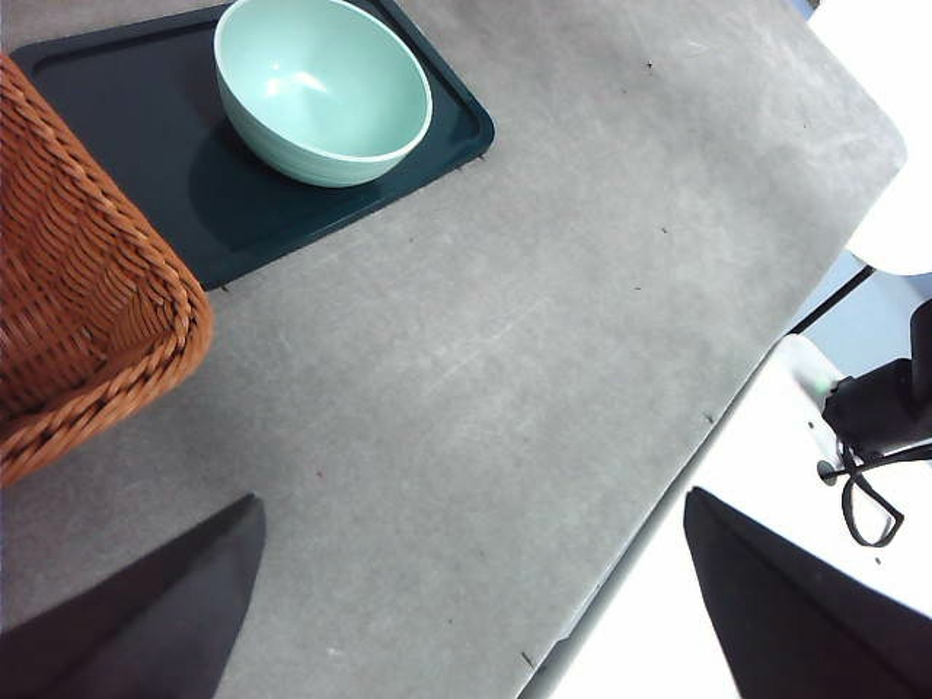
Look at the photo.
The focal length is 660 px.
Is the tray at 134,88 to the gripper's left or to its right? Pretty sure it's left.
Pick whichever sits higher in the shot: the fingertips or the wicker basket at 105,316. The wicker basket at 105,316 is higher in the shot.
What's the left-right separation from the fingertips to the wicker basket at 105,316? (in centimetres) Close to 16.6 cm to the left.
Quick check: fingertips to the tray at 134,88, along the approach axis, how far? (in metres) About 0.296 m.
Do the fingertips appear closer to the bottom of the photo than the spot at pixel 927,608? No.
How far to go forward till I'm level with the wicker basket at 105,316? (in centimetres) 17.7 cm along the approach axis.
